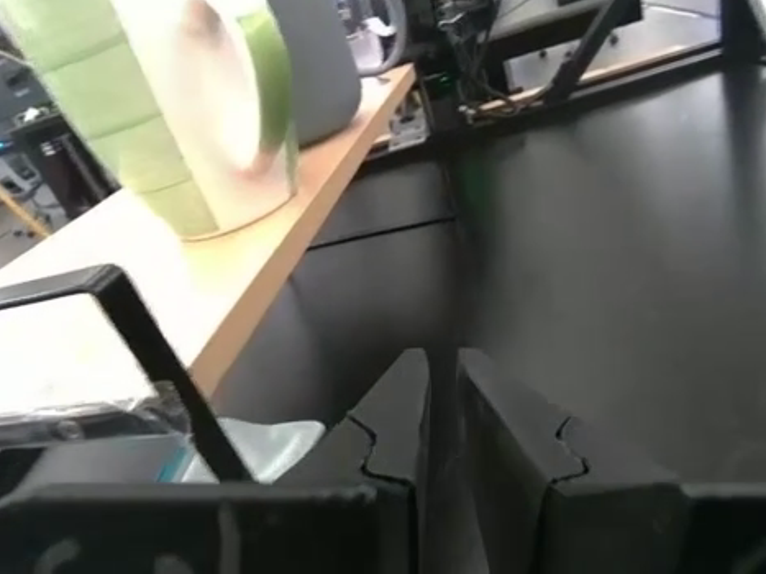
(1) How deep is the green mug @ x=179, y=99 relative to the fingertips, in the gripper's pointing direction?
Solution: approx. 8.1 cm
(2) Can you see if the green mug @ x=179, y=99 is left of the fingertips? Write 1 for yes and 0 for no.
Solution: 1
